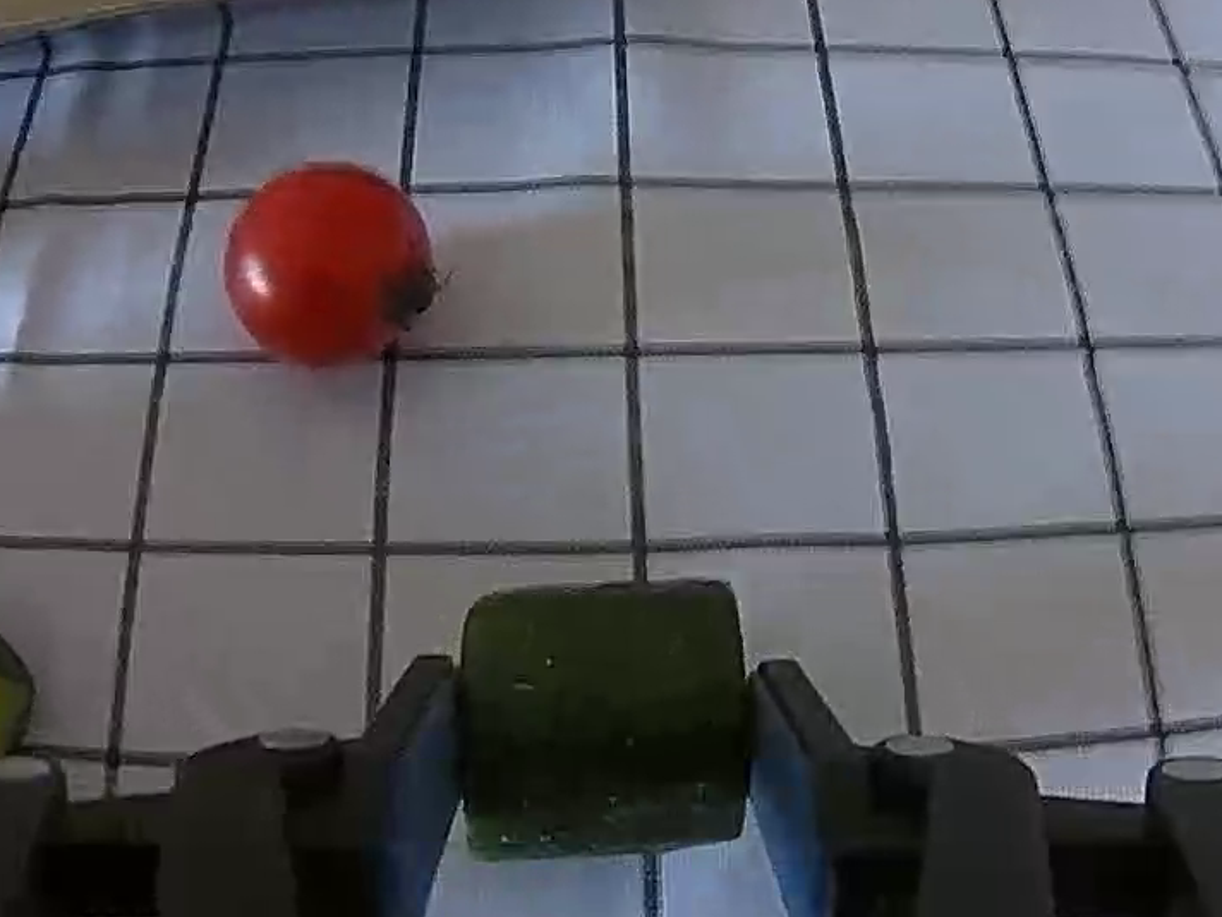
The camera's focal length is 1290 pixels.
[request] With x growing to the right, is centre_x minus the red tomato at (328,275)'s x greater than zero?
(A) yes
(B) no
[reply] A
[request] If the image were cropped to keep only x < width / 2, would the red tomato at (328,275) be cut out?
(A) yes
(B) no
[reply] B
